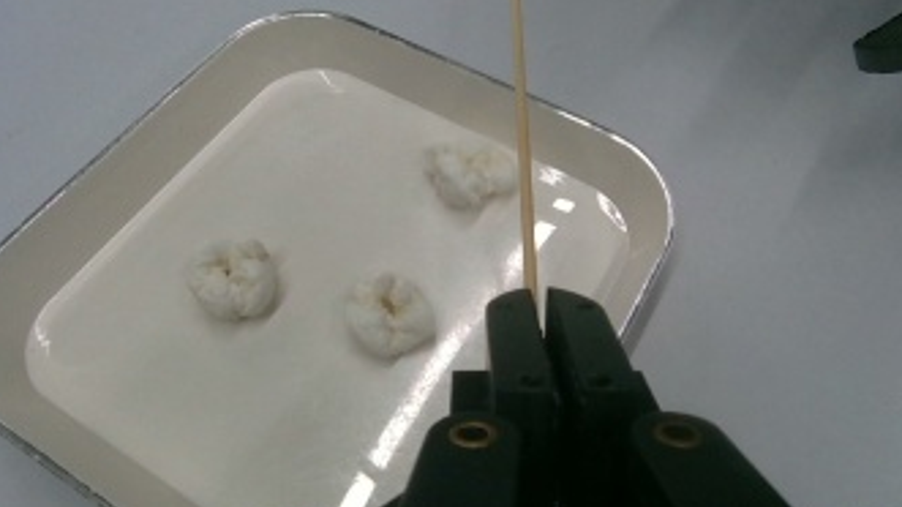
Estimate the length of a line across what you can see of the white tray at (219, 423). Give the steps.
Actual span ≈ 15.0 cm
Edge pixels: (102, 501), (420, 51)
Span in the image = √((420 - 102)² + (501 - 51)²) = 551 px
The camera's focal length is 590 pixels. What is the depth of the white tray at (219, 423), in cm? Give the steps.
Distance from the camera = focal length · actual span / span in the image = 590 · 15.0 / 551 = 16.1 cm
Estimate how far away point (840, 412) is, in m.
0.156
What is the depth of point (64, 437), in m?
0.142
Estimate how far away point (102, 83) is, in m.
0.203
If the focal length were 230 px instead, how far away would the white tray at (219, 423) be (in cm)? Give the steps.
Distance from the camera = focal length · actual span / span in the image = 230 · 15.0 / 551 = 6.3 cm
